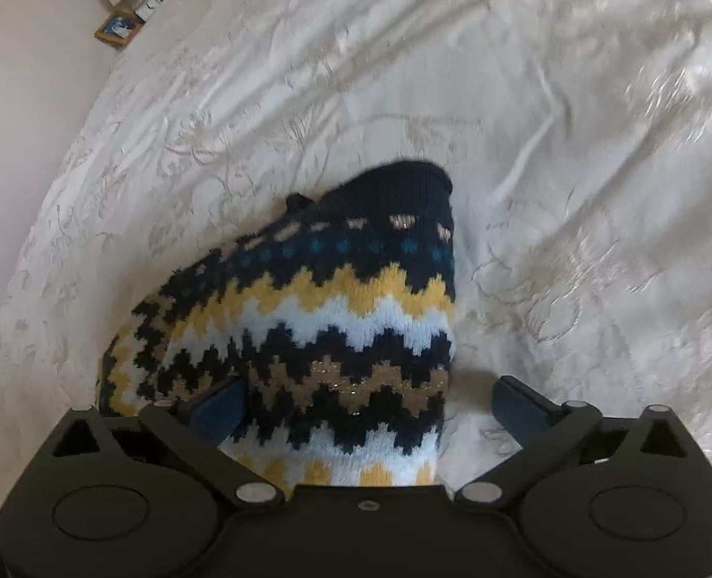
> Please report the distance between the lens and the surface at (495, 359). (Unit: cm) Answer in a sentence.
The z-distance from the camera to the surface at (495, 359) is 12.2 centimeters.
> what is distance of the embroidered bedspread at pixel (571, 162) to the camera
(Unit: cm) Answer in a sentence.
The distance between the lens and the embroidered bedspread at pixel (571, 162) is 12.9 centimeters.
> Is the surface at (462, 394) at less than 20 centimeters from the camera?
Yes
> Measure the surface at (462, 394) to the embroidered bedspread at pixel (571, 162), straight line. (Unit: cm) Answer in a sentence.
The Euclidean distance from the surface at (462, 394) to the embroidered bedspread at pixel (571, 162) measures 10.0 centimeters.
